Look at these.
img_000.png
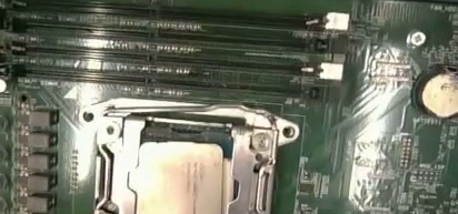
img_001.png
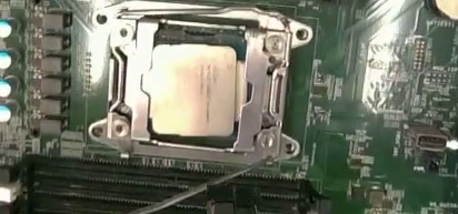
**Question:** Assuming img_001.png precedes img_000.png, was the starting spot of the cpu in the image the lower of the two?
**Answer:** no

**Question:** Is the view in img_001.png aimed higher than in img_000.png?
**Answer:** no

